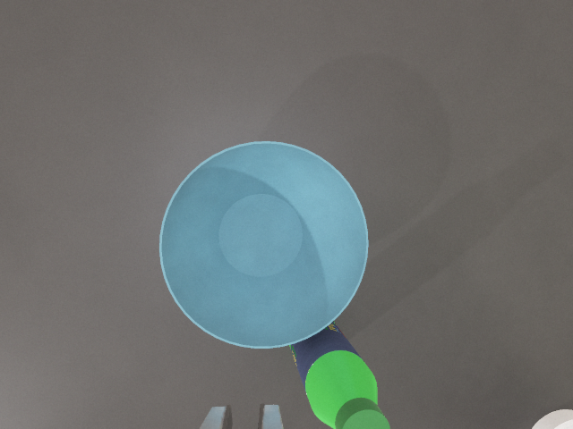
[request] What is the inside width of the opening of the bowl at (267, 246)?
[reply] approximately 153 mm
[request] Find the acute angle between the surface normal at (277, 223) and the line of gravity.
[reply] approximately 0 deg
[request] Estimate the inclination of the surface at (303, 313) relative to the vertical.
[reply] approximately 26 deg
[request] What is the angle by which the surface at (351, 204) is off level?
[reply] approximately 77 deg
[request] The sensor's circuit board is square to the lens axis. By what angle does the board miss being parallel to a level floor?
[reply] approximately 9 deg
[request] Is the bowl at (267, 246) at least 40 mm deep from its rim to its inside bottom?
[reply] yep
